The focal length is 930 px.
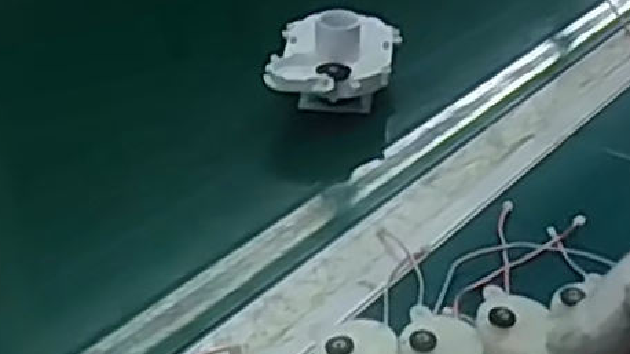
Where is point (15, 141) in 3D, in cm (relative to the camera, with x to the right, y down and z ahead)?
(-30.8, -3.7, 96.8)

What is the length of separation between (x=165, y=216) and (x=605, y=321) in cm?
80.2

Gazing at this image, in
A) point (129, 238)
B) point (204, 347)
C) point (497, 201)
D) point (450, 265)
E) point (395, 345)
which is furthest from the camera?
point (129, 238)

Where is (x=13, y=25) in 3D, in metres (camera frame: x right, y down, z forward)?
(-0.308, -0.154, 0.956)

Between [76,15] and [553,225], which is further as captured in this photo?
[76,15]

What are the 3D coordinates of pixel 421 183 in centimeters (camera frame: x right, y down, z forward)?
(5.7, 0.4, 49.4)

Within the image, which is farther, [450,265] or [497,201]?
[497,201]

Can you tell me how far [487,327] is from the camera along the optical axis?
36.3cm

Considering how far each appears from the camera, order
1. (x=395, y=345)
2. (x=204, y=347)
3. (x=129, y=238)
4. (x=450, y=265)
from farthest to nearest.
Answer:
(x=129, y=238) > (x=450, y=265) > (x=204, y=347) > (x=395, y=345)

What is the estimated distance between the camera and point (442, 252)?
43.8 cm

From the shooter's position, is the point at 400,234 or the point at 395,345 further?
the point at 400,234

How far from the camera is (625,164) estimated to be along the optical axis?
507 millimetres

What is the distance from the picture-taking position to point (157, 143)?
102.6cm

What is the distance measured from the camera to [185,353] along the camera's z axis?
38.7cm

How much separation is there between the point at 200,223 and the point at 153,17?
0.767 ft

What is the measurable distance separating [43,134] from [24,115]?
0.027 meters

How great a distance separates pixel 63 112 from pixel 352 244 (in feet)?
2.033

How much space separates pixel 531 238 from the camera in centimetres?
44.9

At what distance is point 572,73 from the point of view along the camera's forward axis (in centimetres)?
59.5

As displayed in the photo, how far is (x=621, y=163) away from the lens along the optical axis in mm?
509

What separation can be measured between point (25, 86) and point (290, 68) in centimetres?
53.1

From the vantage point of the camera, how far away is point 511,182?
0.494 m

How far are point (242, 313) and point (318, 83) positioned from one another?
16.3 cm
